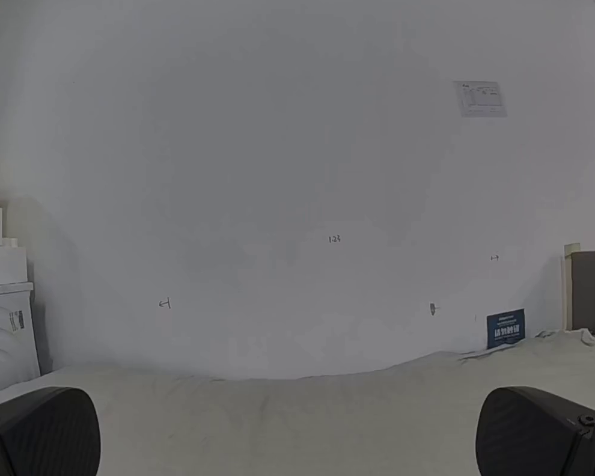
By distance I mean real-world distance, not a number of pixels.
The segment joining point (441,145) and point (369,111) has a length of 0.30 m.
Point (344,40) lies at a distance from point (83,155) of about 1.21 m.
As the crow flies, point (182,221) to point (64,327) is 0.74 m.
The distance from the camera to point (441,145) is 1.19 m.
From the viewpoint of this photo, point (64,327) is 1.22 m away.
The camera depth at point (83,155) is 1.26 m.
